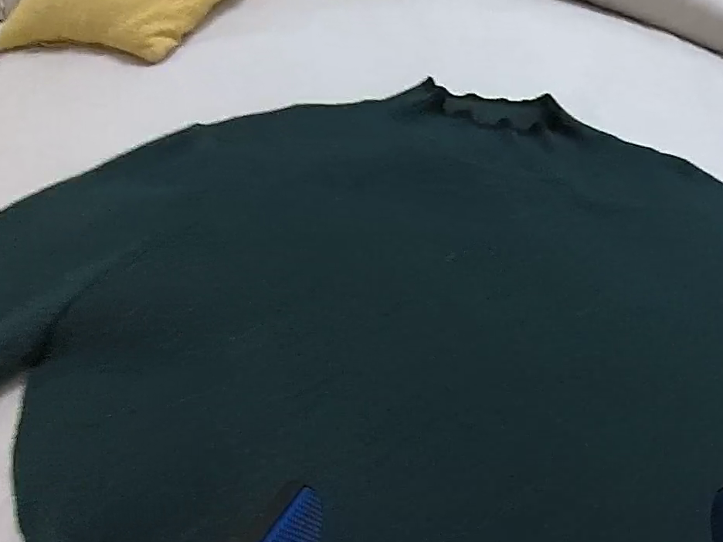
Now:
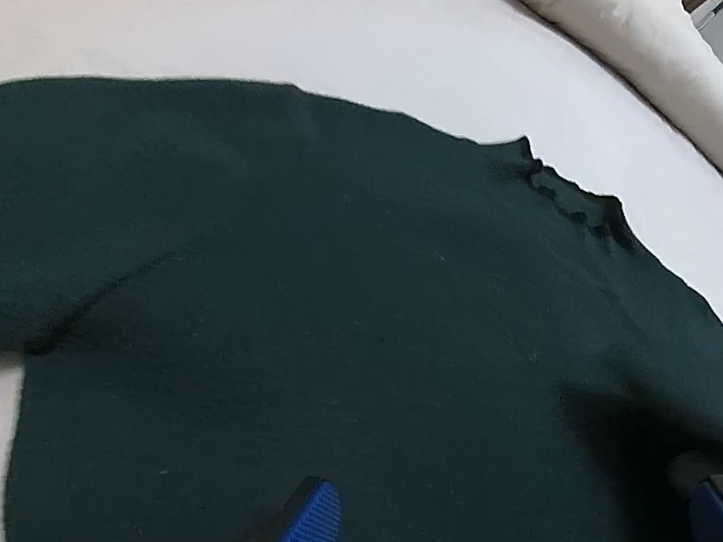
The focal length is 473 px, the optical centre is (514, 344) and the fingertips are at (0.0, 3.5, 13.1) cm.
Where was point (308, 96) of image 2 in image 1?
[210, 126]
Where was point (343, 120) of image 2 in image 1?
[242, 129]
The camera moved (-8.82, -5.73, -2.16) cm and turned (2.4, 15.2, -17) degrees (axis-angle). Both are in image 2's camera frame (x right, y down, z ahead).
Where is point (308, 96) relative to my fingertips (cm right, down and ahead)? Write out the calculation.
Match in image 1: (210, 126)
Lens distortion: too large to triangulate
Depth by eye ≈ 20.6 cm
Right of the camera ≈ -10.8 cm
Down from the camera ≈ -13.0 cm
Offset = (right, down, depth) - fingertips = (-10.8, -13.0, 20.6) - (0.0, 3.5, 13.1) = (-10.8, -16.5, 7.5) cm
Is that point where the fingertips would close? no
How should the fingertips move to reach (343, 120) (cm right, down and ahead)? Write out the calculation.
Match in image 1: (242, 129)
Lens distortion: too large to triangulate
Depth by eye ≈ 21.7 cm
Right of the camera ≈ -9.0 cm
Down from the camera ≈ -11.8 cm
Offset = (right, down, depth) - fingertips = (-9.0, -11.8, 21.7) - (0.0, 3.5, 13.1) = (-9.0, -15.3, 8.6) cm
Is that point where the fingertips would close? no
